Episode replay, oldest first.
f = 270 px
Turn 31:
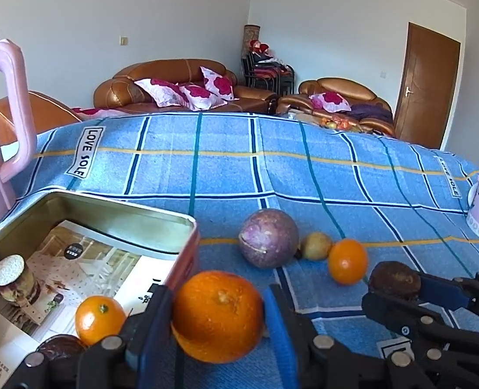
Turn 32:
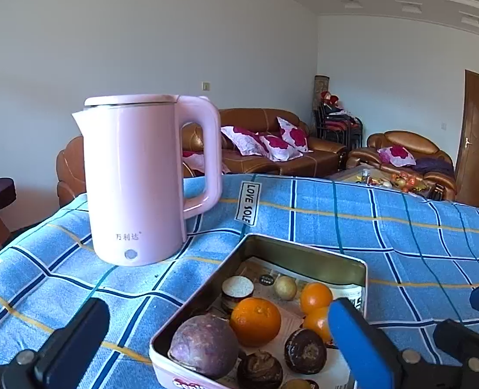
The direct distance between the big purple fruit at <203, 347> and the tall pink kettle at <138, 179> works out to 0.215 meters.
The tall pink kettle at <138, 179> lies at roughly 0.301 meters from the camera.
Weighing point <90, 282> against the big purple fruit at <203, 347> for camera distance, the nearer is the big purple fruit at <203, 347>.
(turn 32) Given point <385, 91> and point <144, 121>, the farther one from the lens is point <385, 91>.
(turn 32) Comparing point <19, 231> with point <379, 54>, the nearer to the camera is point <19, 231>.
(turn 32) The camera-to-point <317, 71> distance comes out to 4.291 meters.
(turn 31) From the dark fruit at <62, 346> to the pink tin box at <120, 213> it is 0.118 meters.
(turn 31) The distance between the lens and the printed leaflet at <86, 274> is 0.178 meters.
